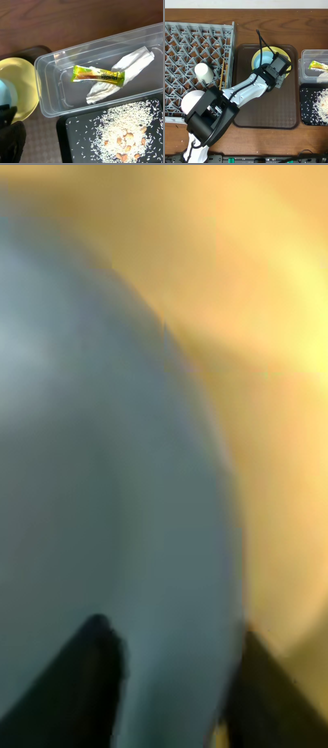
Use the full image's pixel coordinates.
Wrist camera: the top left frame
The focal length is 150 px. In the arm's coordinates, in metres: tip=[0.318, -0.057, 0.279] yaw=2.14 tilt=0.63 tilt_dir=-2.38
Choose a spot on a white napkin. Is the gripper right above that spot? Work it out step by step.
White napkin: pixel (134, 63)
Going straight down, the gripper lands at: (112, 116)
Gap right in the image ≈ 0.057 m
Gap up in the image ≈ 0.126 m
Image right, in the arm's axes = (cos(yaw), sin(yaw)) = (cos(2.14), sin(2.14)) = (-0.539, 0.842)
Image up, in the arm's axes = (-sin(yaw), cos(yaw)) = (-0.842, -0.539)
Move = gap right × image right + gap up × image up = 0.057 × (-0.539, 0.842) + 0.126 × (-0.842, -0.539) = (-0.137, -0.020) m
New position = tip + move = (0.318, -0.057) + (-0.137, -0.020) = (0.181, -0.077) m
Length of the move = √((-0.137)² + (-0.020)²) = 0.138 m
Lined up (within 0.02 m)? 0.138 ≥ 0.02, so no
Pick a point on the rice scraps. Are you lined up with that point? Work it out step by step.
Rice scraps: pixel (128, 131)
Going straight down, the gripper lands at: (112, 116)
Gap right in the image ≈ 0.040 m
Gap up in the image ≈ -0.036 m
Image right, in the arm's axes = (cos(yaw), sin(yaw)) = (cos(2.14), sin(2.14)) = (-0.539, 0.842)
Image up, in the arm's axes = (-sin(yaw), cos(yaw)) = (-0.842, -0.539)
Move = gap right × image right + gap up × image up = 0.040 × (-0.539, 0.842) + (-0.036) × (-0.842, -0.539) = (0.009, 0.053) m
New position = tip + move = (0.318, -0.057) + (0.009, 0.053) = (0.327, -0.004) m
Length of the move = √(0.009² + 0.053²) = 0.054 m
Lined up (within 0.02 m)? 0.054 ≥ 0.02, so no
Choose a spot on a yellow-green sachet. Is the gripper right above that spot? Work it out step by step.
Yellow-green sachet: pixel (97, 74)
Going straight down, the gripper lands at: (112, 116)
Gap right in the image ≈ -0.033 m
Gap up in the image ≈ 0.102 m
Image right, in the arm's axes = (cos(yaw), sin(yaw)) = (cos(2.14), sin(2.14)) = (-0.539, 0.842)
Image up, in the arm's axes = (-sin(yaw), cos(yaw)) = (-0.842, -0.539)
Move = gap right × image right + gap up × image up = -0.033 × (-0.539, 0.842) + 0.102 × (-0.842, -0.539) = (-0.068, -0.083) m
New position = tip + move = (0.318, -0.057) + (-0.068, -0.083) = (0.250, -0.140) m
Length of the move = √((-0.068)² + (-0.083)²) = 0.107 m
Lined up (within 0.02 m)? 0.107 ≥ 0.02, so no
